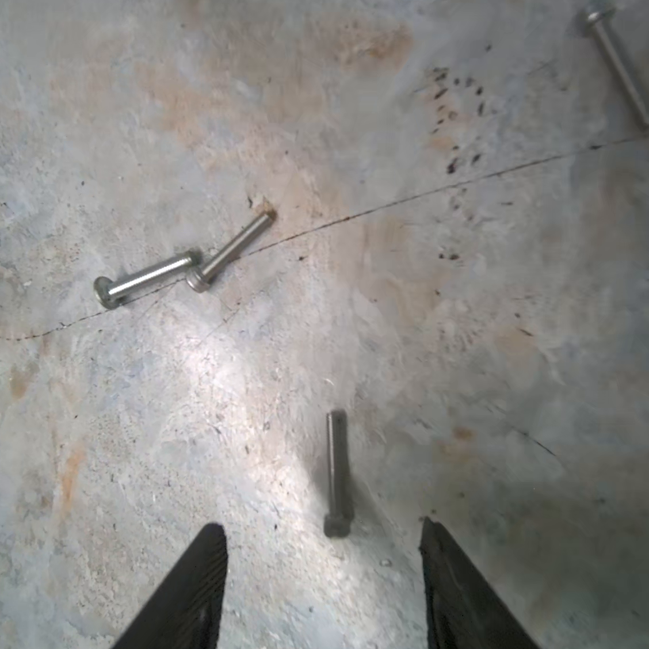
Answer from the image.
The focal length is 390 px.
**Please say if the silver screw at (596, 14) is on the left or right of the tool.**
The lateral correction needed for the silver screw at (596, 14) is to the right.

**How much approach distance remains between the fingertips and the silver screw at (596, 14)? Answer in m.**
Looking down the gripper's axis, the fingertips are behind the silver screw at (596, 14) by 0.078 m.

